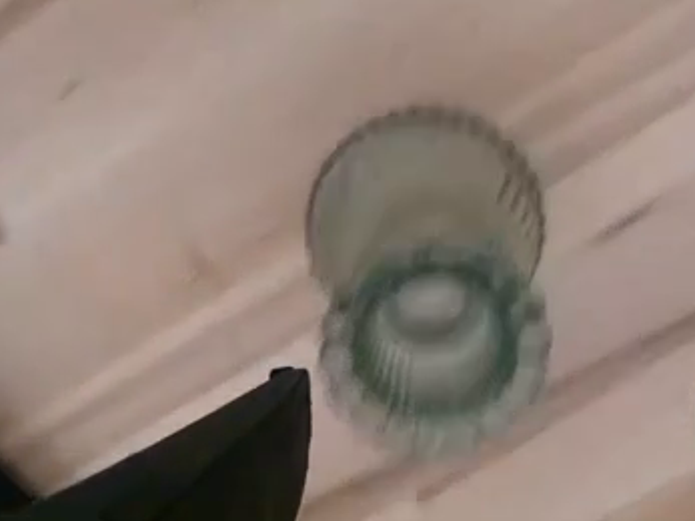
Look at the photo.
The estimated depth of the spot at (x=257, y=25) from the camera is 7in.
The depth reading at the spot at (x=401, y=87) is 7in.
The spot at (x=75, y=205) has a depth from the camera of 8in.
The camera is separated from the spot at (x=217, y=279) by 8in.
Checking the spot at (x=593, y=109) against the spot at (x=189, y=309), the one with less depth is the spot at (x=593, y=109).
